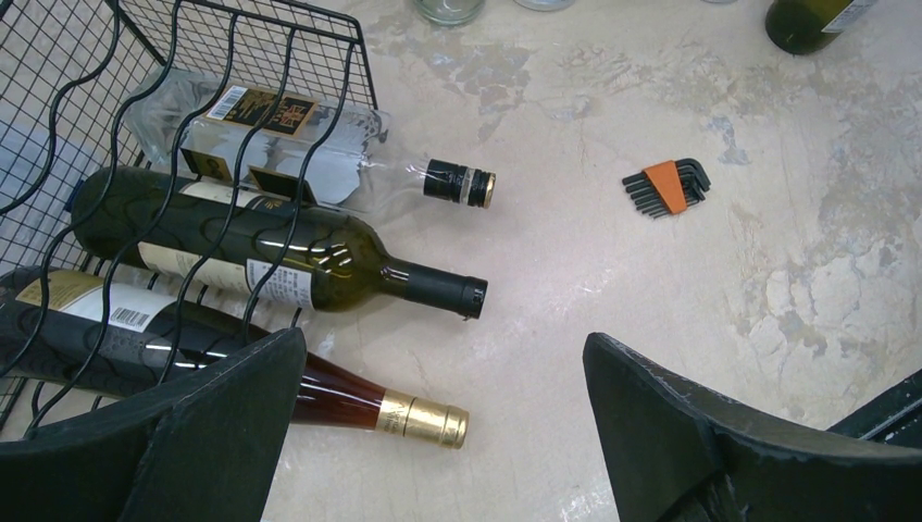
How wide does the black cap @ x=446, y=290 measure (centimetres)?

2.6 centimetres

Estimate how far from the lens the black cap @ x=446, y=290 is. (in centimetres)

33.3 centimetres

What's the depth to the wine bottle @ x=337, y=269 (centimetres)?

32.1 centimetres

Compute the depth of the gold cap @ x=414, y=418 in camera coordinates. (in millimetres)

323 millimetres

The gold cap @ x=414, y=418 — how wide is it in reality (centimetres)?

2.6 centimetres

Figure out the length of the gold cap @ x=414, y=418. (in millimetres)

60 millimetres

